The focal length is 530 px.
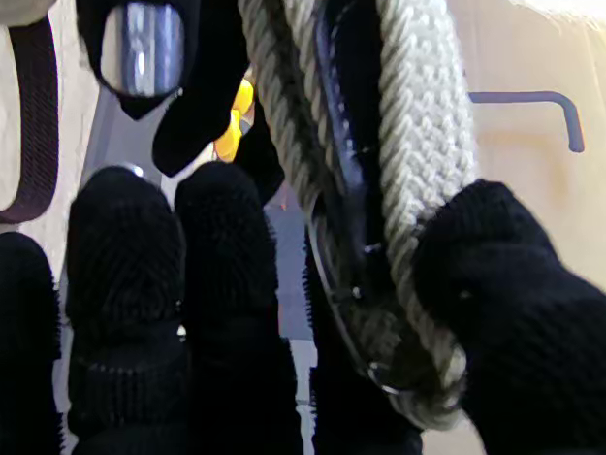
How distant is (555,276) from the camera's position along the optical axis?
0.251 ft

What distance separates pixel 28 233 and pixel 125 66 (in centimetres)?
37.0

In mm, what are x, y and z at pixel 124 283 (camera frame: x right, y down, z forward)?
(-28, 9, 79)

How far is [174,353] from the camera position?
0.280 ft

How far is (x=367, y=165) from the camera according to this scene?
0.10 m

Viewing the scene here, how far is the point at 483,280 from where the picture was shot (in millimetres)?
79

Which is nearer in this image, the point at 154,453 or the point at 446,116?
the point at 154,453

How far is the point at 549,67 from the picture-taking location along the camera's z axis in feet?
1.69

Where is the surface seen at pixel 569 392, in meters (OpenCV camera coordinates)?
(0.030, 0.019, 0.064)

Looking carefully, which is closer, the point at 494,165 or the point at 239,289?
the point at 239,289

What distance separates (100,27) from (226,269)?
0.165 feet

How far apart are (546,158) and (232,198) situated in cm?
43.5

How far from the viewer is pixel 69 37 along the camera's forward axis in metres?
0.48

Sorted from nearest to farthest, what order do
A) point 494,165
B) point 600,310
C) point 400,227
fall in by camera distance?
point 600,310 < point 400,227 < point 494,165

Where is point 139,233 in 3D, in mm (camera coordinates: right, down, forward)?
(-26, 1, 80)

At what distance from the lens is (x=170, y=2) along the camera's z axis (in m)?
0.10

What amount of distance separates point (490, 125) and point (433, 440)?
271mm

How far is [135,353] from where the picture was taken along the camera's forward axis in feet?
0.26

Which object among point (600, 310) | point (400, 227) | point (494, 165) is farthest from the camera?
point (494, 165)

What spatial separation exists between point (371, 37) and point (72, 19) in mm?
474

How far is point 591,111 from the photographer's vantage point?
19.37 inches
